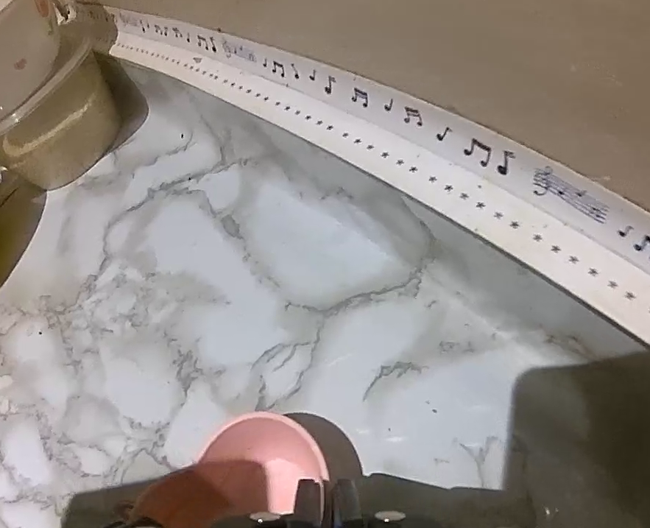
If I'm looking through this camera, how far away is the spot at [126, 56]?
29.6 centimeters
What is the distance between the spot at [206, 204] and the spot at [59, 321], measured point to point?
10.0 centimeters
Give me the depth of the spot at [1, 111].
27.3 centimeters
